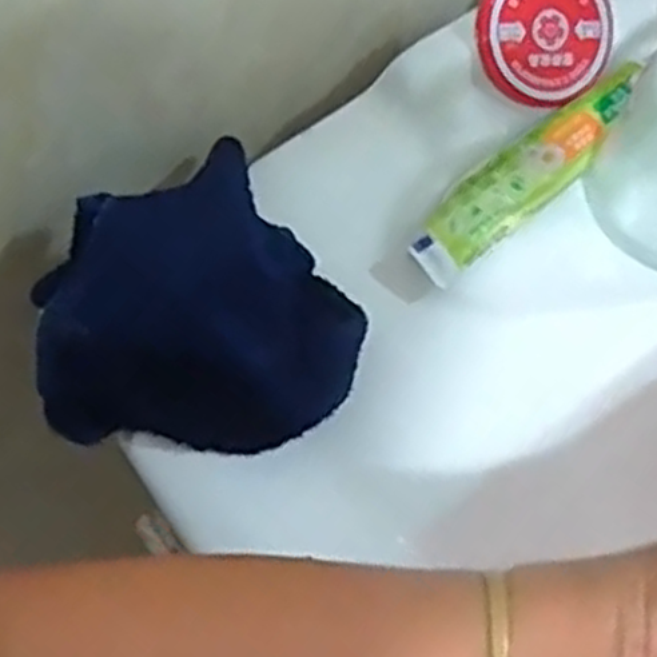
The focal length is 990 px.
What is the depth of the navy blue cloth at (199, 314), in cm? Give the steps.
Edge pixels: (38, 316), (366, 316)
Actual size ≈ 13.0 cm
Size in the image = 366 - 38 = 328 px
Depth = focal length · actual size / size in the image = 990 · 13.0 / 328 = 39.2 cm
